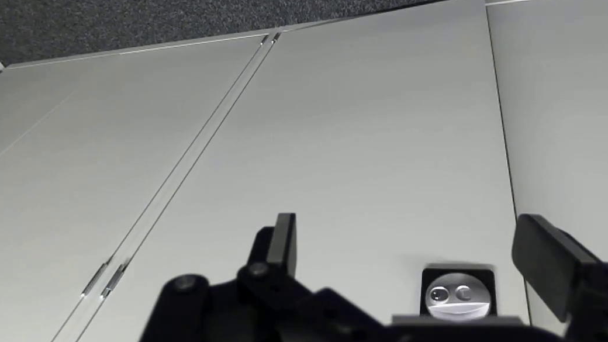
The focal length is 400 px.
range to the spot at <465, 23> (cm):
102
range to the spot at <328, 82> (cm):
99
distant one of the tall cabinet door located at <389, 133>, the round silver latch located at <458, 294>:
tall cabinet door
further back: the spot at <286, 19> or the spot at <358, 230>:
spot at <286, 19>
